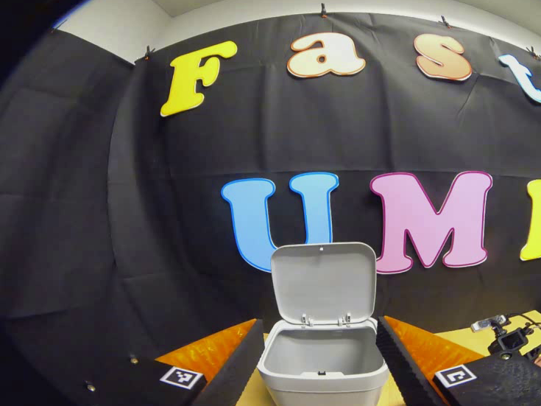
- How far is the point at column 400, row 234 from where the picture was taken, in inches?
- 21.3 in
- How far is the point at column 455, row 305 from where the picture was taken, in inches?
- 19.2 in
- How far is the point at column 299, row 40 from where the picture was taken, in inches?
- 24.5 in
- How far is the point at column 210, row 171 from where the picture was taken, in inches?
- 28.0 in
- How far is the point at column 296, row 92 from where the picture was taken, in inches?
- 24.7 in
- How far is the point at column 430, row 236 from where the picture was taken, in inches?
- 20.1 in
